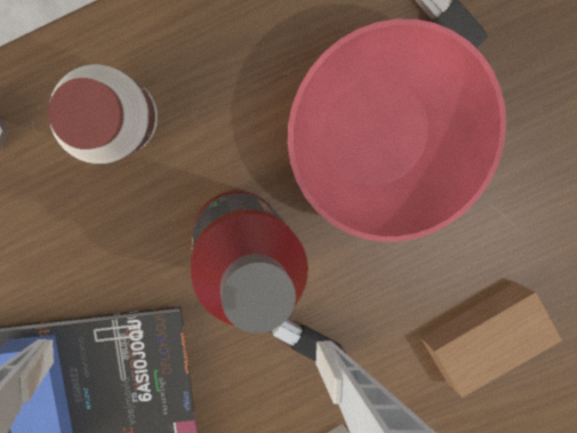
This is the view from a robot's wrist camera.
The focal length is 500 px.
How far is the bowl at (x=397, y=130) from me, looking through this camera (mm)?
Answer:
322 millimetres.
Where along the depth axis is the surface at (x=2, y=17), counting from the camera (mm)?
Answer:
1016 millimetres.
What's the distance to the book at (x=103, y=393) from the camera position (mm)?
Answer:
313 millimetres.
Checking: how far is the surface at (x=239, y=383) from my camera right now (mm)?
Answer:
340 millimetres.
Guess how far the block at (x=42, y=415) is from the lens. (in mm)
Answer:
288 millimetres.
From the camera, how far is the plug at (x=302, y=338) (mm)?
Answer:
326 millimetres.
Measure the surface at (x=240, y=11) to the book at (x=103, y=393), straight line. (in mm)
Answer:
253 millimetres.
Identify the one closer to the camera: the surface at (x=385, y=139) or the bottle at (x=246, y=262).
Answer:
The bottle at (x=246, y=262).
